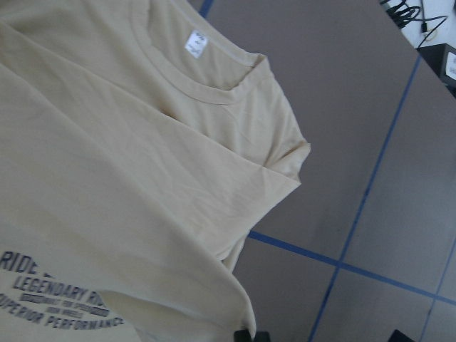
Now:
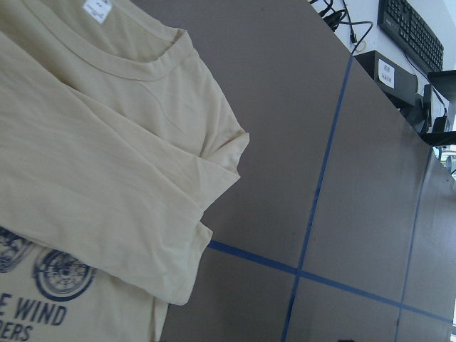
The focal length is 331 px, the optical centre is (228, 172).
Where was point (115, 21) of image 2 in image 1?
[208, 54]
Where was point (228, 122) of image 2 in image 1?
[292, 134]
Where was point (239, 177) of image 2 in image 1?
[299, 183]
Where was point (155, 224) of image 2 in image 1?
[228, 224]
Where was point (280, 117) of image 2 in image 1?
[340, 126]
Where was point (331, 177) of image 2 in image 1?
[382, 179]
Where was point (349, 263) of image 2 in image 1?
[389, 257]
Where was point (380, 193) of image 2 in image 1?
[429, 193]
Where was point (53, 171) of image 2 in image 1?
[157, 183]
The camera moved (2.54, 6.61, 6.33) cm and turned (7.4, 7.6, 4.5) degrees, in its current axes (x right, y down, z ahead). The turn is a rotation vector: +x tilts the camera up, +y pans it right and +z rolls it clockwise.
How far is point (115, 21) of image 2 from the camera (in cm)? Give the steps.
In image 1: (208, 54)
Lens distortion: small
Corrected for the turn = (208, 54) rotated by (-7.4, -7.6, -4.5) degrees = (157, 102)
Disparity in y = 102 - 21 = 81 px
Pixels from centre = 102 - 172 = -70 px
Depth = (focal length · move down - pixels from centre · move ahead) / disparity = (331 · 6.61 - (-70) · 6.33) / 81 = (2187.91 - (-443.1)) / 81 = 2631.01 / 81 = 32.5 cm
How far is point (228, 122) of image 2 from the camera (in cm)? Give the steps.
In image 1: (292, 134)
Lens distortion: small
Corrected for the turn = (292, 134) rotated by (-7.4, -7.6, -4.5) degrees = (246, 174)
Disparity in y = 174 - 122 = 52 px
Pixels from centre = 174 - 172 = 2 px
Depth = (focal length · move down - pixels from centre · move ahead) / disparity = (331 · 6.61 - 2 · 6.33) / 52 = (2187.91 - 12.66) / 52 = 2175.25 / 52 = 41.8 cm
